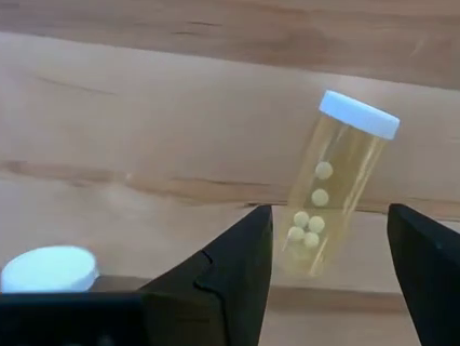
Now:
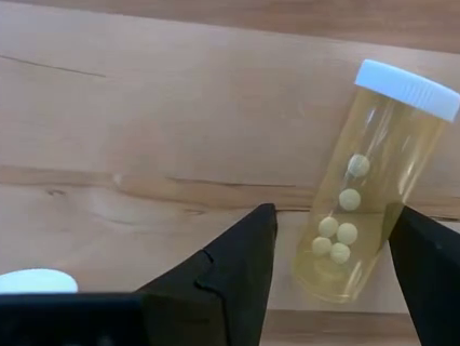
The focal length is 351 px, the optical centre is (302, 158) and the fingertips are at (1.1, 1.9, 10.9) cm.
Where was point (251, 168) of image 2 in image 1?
[236, 169]
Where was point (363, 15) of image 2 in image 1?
[326, 52]
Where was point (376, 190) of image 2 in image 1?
[337, 190]
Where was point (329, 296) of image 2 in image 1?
[300, 274]
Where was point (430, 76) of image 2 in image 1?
[377, 104]
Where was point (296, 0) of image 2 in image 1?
[273, 40]
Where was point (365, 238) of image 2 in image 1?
[330, 228]
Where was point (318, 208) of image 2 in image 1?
[293, 204]
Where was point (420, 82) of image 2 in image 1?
[368, 110]
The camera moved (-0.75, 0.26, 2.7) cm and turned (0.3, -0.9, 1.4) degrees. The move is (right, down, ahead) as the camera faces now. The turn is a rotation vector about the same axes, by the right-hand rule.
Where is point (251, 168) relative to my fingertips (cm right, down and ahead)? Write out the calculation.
Same point in image 1: (236, 169)
Lens distortion: small
Corrected for the turn = (236, 169) rotated by (-0.3, 0.9, -1.4) degrees = (242, 172)
Disparity in x = 242 − 251 = -9 px, too small to triangulate
Depth by eye ≈ 10.6 cm
Right of the camera = (x − centre x) × depth / focal length = (251 − 302) × 10.6 / 351 = -1.5 cm
Down from the camera = (y − centre y) × depth / focal length = (168 − 158) × 10.6 / 351 = 0.3 cm
From the fingertips = (right, down, depth) − fingertips = (-1.5, 0.3, 10.6) − (1.1, 1.9, 10.9) = (-2.6, -1.6, -0.3) cm
Would the fingertips close on that exact spot? maybe
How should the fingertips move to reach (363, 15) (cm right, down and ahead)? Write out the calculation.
Same point in image 1: (326, 52)
Lens distortion: small
Corrected for the turn = (326, 52) rotated by (-0.3, 0.9, -1.4) degrees = (329, 53)
Disparity in y = 53 − 15 = 38 px
Pixels from centre = 53 − 158 = -105 px
Depth = (focal length × move down − pixels from centre × move ahead) / disparity = (351 × 0.26 − (-105) × 2.7) / 38 = (91.26 − (-283.5)) / 38 = 374.76 / 38 = 9.9 cm
Right of the camera = (x − centre x) × depth / focal length = (363 − 302) × 9.9 / 351 = 1.7 cm
Down from the camera = (y − centre y) × depth / focal length = (15 − 158) × 9.9 / 351 = -4.0 cm
From the fingertips = (right, down, depth) − fingertips = (1.7, -4.0, 9.9) − (1.1, 1.9, 10.9) = (0.6, -5.9, -1.0) cm
Would the fingertips close on that exact spot? no
